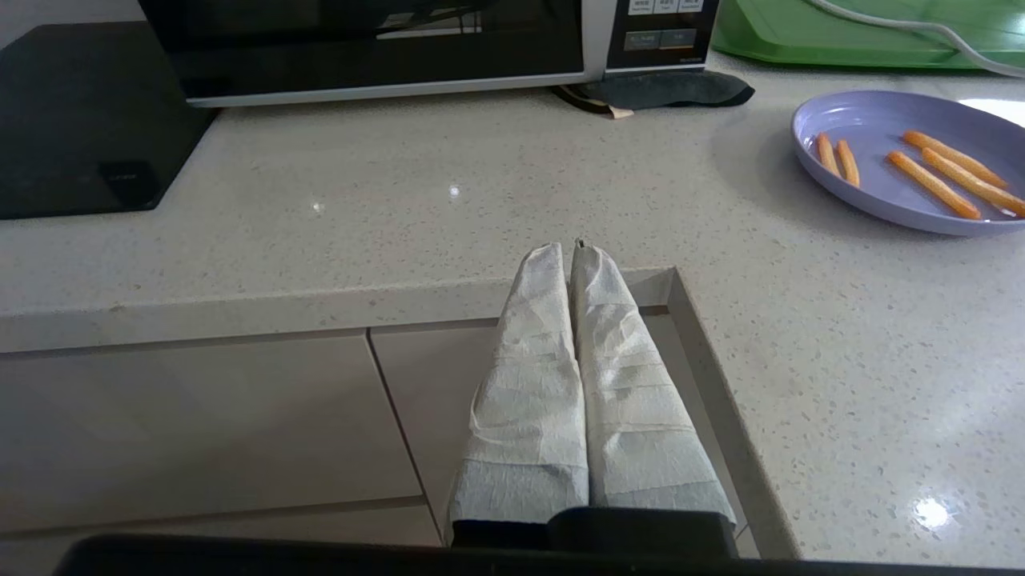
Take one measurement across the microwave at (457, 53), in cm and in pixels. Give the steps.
Real size ≈ 47.5 cm
Opposite edges: (166, 53), (706, 53)
Apparent size = 706 - 166 = 540 px
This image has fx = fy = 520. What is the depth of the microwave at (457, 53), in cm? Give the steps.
Distance from the camera = focal length * real size / apparent size = 520 * 47.5 / 540 = 45.7 cm
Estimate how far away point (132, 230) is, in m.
0.392
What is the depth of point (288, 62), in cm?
44.5
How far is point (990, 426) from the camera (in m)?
0.265
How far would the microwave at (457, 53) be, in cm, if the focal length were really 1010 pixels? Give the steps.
Distance from the camera = focal length * real size / apparent size = 1010 * 47.5 / 540 = 88.8 cm
